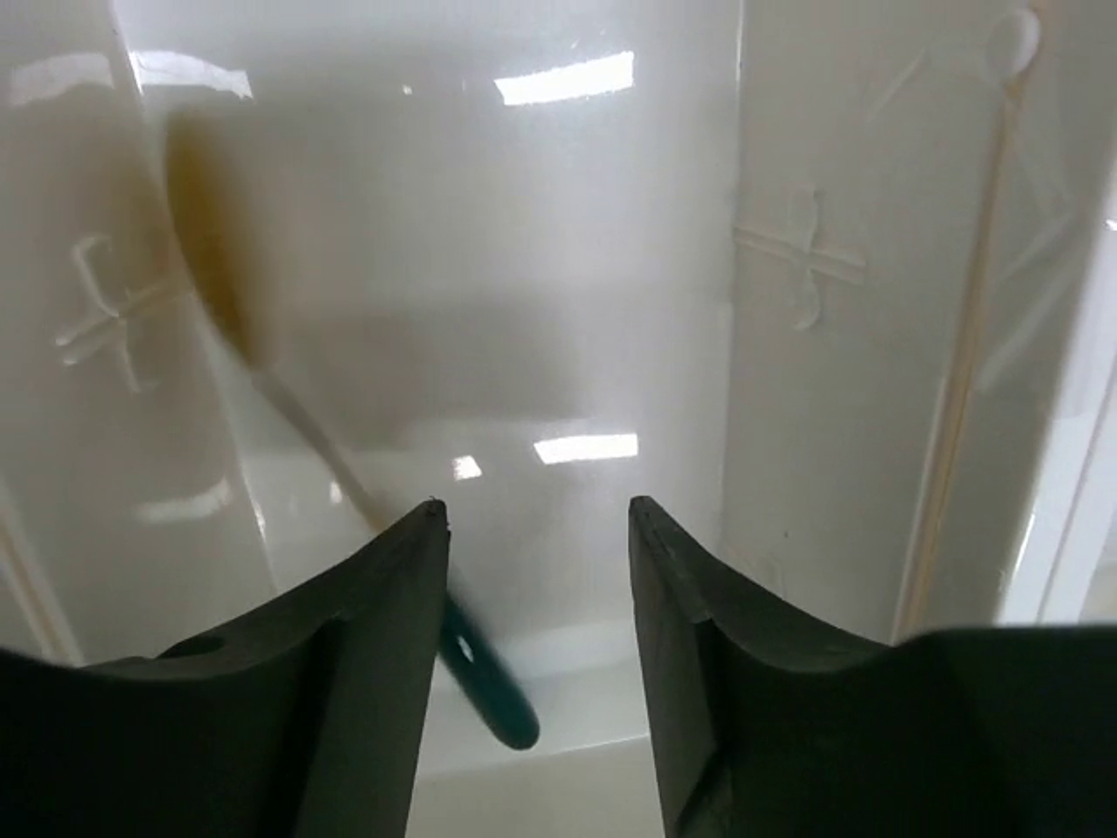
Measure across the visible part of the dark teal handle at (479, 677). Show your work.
Real span ≈ 1.4 cm
Opposite edges: (462, 690), (501, 663)
Span in pixels = √((501 − 462)² + (690 − 663)²) = 47 px
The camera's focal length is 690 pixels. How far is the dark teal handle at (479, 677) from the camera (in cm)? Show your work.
Distance = focal length × real span / span in pixels = 690 × 1.4 / 47 = 20.6 cm
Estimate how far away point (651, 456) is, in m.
0.179
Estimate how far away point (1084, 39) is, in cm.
7.4
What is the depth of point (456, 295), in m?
0.154
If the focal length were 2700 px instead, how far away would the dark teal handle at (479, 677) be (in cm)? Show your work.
Distance = focal length × real span / span in pixels = 2700 × 1.4 / 47 = 80.4 cm
